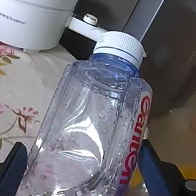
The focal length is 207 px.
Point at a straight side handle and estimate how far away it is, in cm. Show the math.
Position in the image: (86, 29)
Endpoints: (82, 35), (91, 16)
Size in the image = sqrt((91 - 82)^2 + (35 - 16)^2) = 21 px
Physical size ≈ 5.0 cm
Distance from the camera = focal length * physical size / size in the image = 207 * 5.0 / 21 = 49.3 cm
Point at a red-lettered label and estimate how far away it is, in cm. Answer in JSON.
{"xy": [135, 143], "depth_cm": 10.8}
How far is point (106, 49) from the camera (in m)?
0.134
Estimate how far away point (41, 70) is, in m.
0.428
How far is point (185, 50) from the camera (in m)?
0.708
